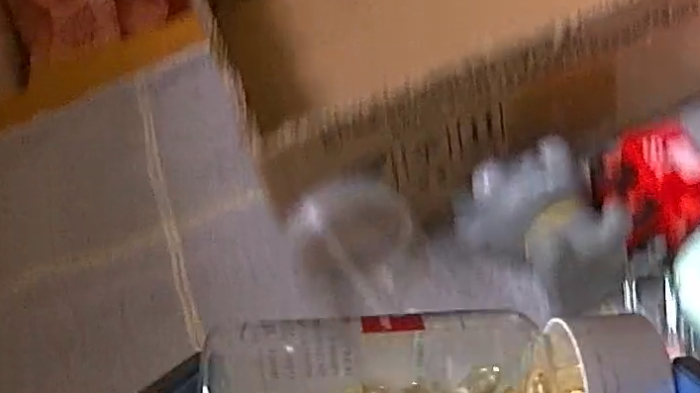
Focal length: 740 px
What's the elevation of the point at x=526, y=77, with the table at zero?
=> 0.060 m
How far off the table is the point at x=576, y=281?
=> 0.023 m
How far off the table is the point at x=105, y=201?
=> 0.000 m
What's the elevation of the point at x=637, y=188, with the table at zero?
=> 0.025 m
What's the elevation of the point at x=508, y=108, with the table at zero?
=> 0.048 m
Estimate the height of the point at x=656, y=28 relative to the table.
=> 0.059 m
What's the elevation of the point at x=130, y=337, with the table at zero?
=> 0.000 m
